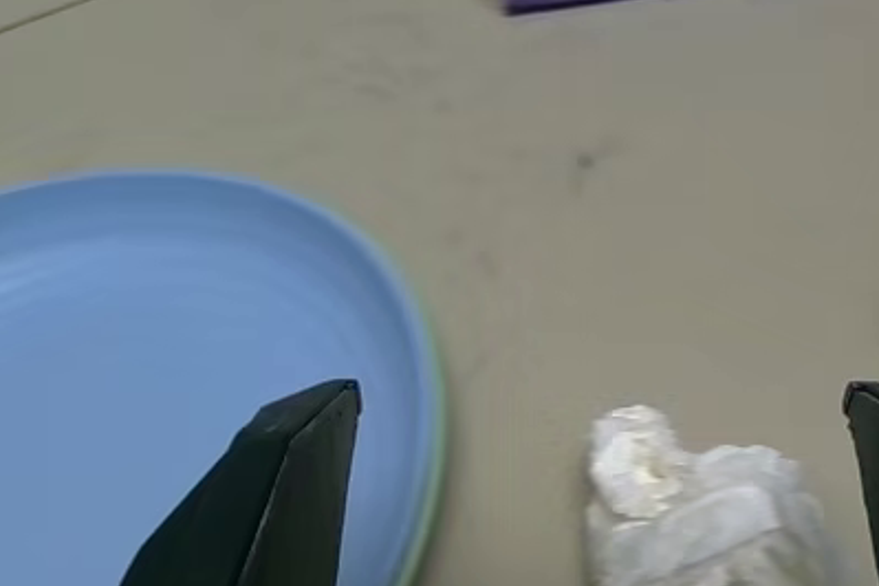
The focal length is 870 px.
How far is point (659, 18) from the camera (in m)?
0.305
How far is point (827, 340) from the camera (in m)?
0.208
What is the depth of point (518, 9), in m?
0.315
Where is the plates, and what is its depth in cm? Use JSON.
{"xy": [58, 404], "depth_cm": 21.1}
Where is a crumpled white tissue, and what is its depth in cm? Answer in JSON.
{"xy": [695, 538], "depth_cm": 15.5}
